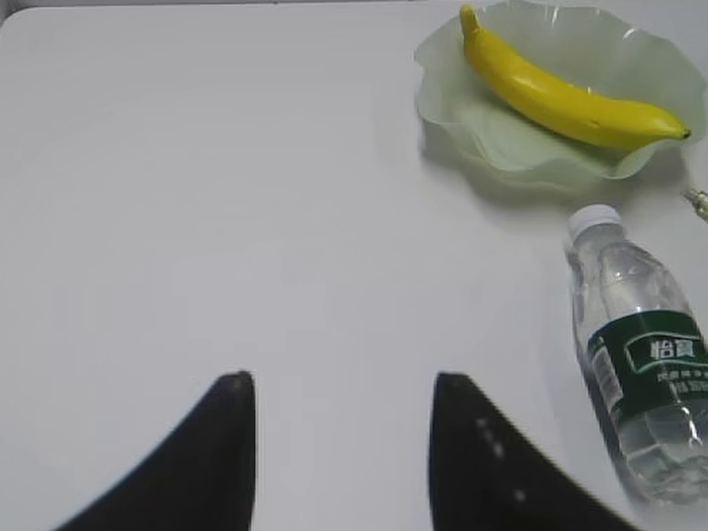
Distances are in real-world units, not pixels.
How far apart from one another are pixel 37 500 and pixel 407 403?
7.71 inches

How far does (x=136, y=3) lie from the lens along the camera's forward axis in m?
0.676

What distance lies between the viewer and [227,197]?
0.499 m

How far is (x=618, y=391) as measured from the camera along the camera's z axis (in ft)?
1.178

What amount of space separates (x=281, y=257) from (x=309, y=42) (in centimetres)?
26.8

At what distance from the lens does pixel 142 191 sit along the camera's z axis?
0.500m

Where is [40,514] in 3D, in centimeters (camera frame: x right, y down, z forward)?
(-15.4, 12.2, 34.7)

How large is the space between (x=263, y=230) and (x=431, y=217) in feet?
0.386

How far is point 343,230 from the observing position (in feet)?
1.575

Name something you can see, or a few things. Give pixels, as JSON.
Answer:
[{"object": "water bottle", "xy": [657, 354]}]

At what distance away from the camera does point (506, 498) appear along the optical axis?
0.268 feet

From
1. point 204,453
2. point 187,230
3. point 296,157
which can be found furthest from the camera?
point 296,157

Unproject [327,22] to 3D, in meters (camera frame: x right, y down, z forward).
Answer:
(-0.025, -0.233, 0.662)

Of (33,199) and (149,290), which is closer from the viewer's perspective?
(149,290)

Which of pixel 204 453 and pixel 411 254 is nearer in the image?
pixel 204 453

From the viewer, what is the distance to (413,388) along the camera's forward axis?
1.313 feet

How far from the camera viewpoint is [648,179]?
0.526 m

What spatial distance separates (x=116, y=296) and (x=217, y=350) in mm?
79
